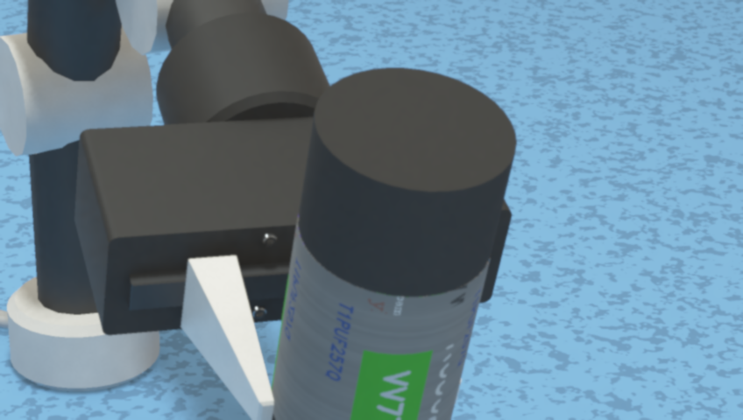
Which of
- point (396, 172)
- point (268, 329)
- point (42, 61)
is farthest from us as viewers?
point (268, 329)

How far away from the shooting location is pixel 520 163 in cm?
116.0

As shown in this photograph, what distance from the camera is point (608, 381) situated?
91.1 cm

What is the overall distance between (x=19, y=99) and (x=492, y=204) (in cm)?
34.8

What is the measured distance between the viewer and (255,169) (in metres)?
0.677

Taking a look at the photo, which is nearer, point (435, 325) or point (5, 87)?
point (435, 325)

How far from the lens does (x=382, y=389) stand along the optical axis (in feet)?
1.898

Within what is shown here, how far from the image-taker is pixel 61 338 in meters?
0.879

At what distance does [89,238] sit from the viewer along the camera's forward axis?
0.676m

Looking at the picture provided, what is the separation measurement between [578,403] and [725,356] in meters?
0.091

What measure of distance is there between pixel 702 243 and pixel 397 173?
552mm

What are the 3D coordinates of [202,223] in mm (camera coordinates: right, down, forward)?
(-58, 5, 650)

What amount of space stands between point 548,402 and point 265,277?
0.881 feet

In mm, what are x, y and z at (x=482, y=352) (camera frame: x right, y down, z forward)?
(55, 70, 936)

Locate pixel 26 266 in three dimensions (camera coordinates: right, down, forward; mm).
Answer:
(-185, 30, 1017)

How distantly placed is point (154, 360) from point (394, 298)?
378 millimetres

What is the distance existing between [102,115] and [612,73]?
545mm

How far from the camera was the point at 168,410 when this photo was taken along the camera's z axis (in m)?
0.879

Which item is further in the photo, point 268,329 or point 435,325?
point 268,329

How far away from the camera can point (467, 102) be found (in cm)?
56.6

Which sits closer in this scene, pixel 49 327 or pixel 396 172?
pixel 396 172

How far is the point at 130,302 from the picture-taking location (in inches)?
25.62

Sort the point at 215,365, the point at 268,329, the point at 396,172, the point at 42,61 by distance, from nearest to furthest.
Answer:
the point at 396,172 → the point at 215,365 → the point at 42,61 → the point at 268,329
